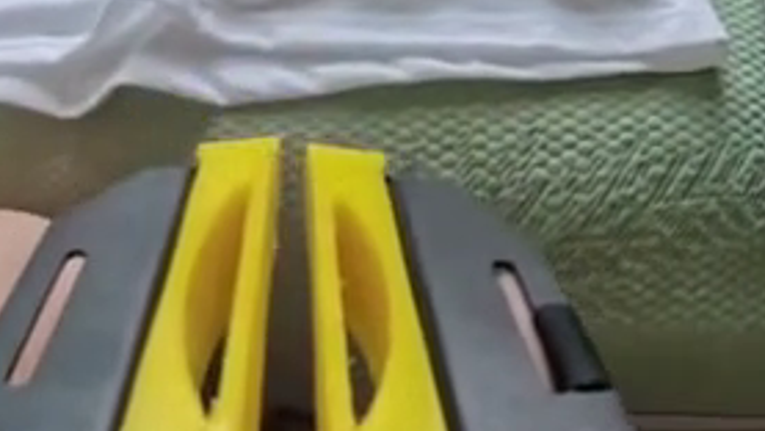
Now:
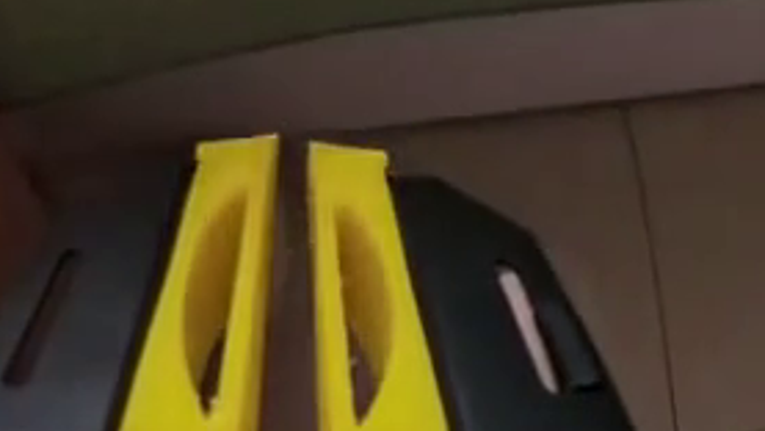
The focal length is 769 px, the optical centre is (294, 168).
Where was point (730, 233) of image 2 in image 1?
out of view
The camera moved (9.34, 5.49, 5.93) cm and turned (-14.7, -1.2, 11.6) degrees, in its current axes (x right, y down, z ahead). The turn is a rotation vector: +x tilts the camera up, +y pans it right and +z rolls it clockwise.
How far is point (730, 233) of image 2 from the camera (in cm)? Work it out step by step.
In image 1: out of view, so can't triangulate
Depth ≈ 56.4 cm
